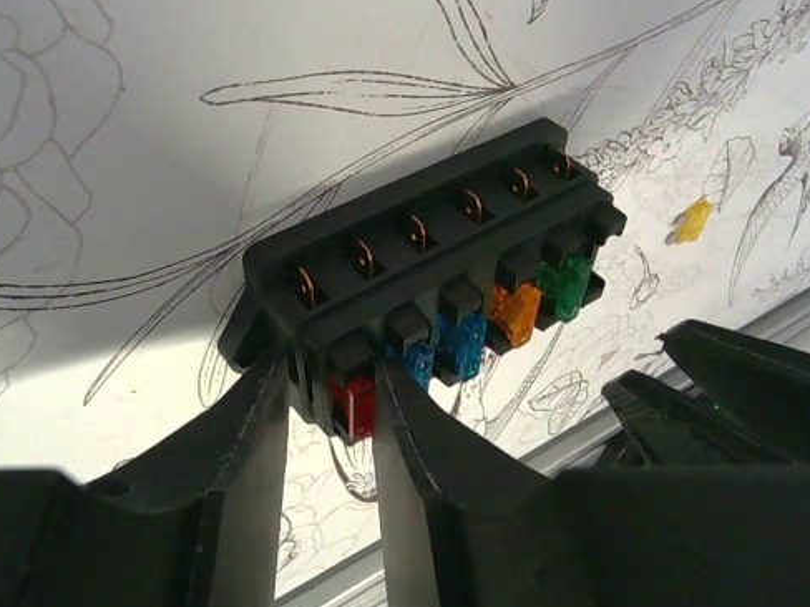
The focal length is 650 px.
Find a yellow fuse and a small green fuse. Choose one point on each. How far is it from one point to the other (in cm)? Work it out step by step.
Yellow fuse: at (694, 216), depth ≈ 27.1 cm
Small green fuse: at (565, 282), depth ≈ 16.4 cm
Difference across the image ≈ 9.7 cm
Depth difference = 27.1 − 16.4 = 10.7 cm
Straight-line distance = √(difference across the image² + depth difference²) = √(9.7² + 10.7²) = 14.4 cm
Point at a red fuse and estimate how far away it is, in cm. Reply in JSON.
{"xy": [356, 402], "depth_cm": 13.9}
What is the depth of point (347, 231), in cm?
14.6
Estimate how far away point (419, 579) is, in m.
0.080
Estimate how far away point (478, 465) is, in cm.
8.3
